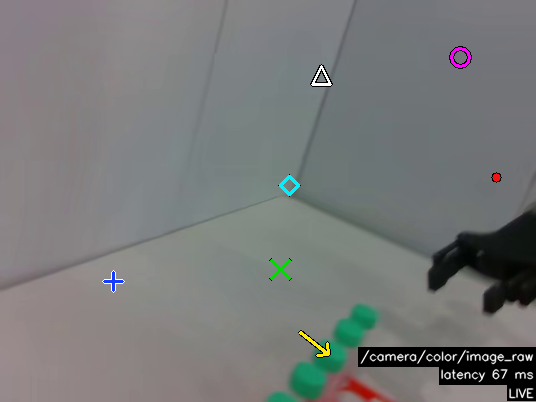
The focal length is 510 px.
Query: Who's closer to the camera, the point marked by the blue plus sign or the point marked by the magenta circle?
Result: point marked by the blue plus sign
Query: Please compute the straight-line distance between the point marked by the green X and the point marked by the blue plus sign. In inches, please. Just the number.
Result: 9.4
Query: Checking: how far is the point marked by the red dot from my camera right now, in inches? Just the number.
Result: 33.7
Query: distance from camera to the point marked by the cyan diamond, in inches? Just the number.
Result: 39.3
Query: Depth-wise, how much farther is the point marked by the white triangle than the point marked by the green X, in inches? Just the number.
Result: 8.5
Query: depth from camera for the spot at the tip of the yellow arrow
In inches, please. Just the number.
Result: 13.0
